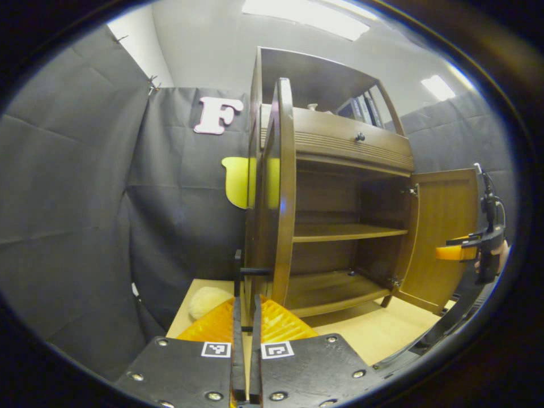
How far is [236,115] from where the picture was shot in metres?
1.072

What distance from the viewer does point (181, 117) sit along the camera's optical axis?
0.946 metres

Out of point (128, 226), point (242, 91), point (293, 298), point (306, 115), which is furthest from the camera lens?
point (242, 91)

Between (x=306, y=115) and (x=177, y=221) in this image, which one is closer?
(x=306, y=115)

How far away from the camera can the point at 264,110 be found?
43.2cm

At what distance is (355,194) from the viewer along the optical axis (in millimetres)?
924

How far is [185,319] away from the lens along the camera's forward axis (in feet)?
1.485

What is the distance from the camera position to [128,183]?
2.615 ft

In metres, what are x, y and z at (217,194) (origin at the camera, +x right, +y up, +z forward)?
(-0.304, 0.060, 0.977)

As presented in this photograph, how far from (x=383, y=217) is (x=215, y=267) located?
0.948 meters

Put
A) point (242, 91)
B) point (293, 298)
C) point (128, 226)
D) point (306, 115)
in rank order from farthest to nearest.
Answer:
point (242, 91), point (128, 226), point (293, 298), point (306, 115)

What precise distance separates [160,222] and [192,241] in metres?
0.226

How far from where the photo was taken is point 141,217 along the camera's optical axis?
820 mm

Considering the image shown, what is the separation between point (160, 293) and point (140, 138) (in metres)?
1.117

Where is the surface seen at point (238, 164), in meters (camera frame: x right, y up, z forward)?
(-0.190, 0.264, 1.027)

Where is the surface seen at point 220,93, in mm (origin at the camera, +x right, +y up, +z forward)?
(-344, 939, 1069)

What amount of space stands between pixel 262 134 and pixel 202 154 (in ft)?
2.205

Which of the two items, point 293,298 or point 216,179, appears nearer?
point 293,298

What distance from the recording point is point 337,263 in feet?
2.942

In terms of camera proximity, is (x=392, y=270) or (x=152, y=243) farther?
(x=152, y=243)

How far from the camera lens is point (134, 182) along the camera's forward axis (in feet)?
2.655

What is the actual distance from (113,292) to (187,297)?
0.373m

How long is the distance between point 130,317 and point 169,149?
3.620ft
